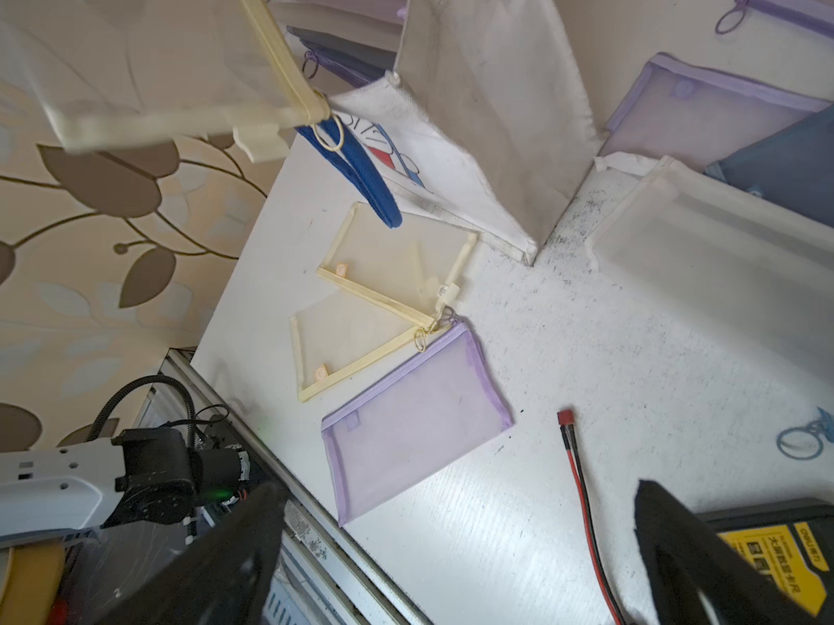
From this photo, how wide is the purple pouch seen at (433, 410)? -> 117 millimeters
